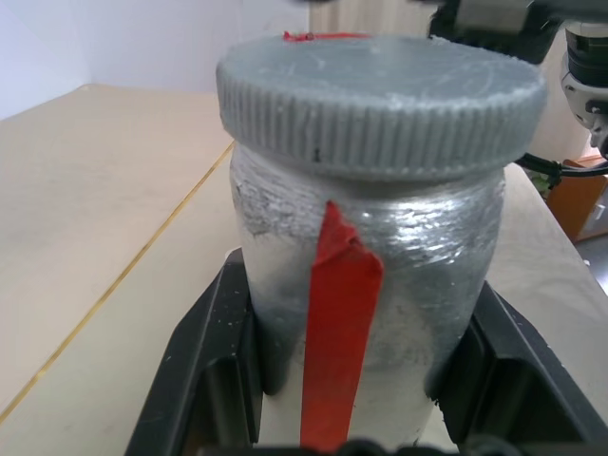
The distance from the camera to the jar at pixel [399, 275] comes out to 2.2 in.
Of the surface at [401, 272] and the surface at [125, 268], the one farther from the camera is the surface at [125, 268].
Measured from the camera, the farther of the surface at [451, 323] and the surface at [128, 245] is the surface at [128, 245].
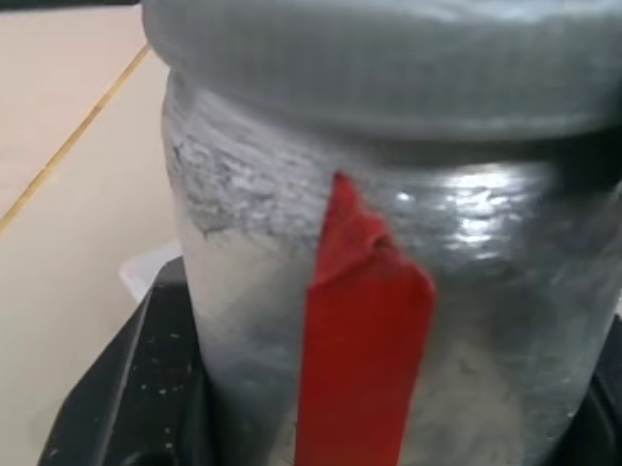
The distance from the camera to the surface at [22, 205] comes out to 13.4 in.
